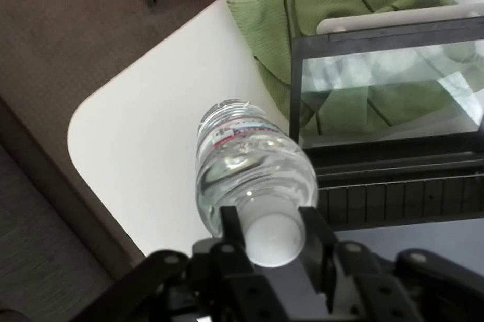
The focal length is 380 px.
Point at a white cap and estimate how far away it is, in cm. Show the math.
Position in the image: (274, 234)
Endpoints: (271, 213), (278, 266)
Span in pixels = sqrt((278 - 271)^2 + (266 - 213)^2) = 53 px
True span: about 2.2 cm
Depth = focal length * true span / span in pixels = 380 * 2.2 / 53 = 15.8 cm
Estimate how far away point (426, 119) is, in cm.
52.4
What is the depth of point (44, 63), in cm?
124.0
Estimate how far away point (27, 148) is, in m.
1.19
